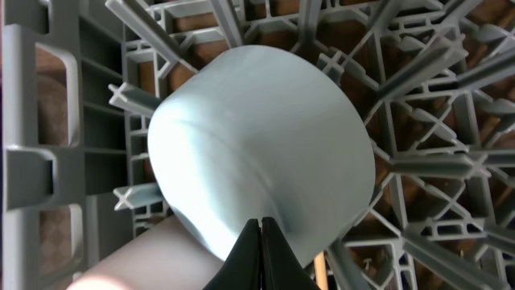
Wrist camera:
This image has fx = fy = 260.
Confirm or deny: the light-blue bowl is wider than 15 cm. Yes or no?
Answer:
no
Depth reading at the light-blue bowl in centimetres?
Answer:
10.0
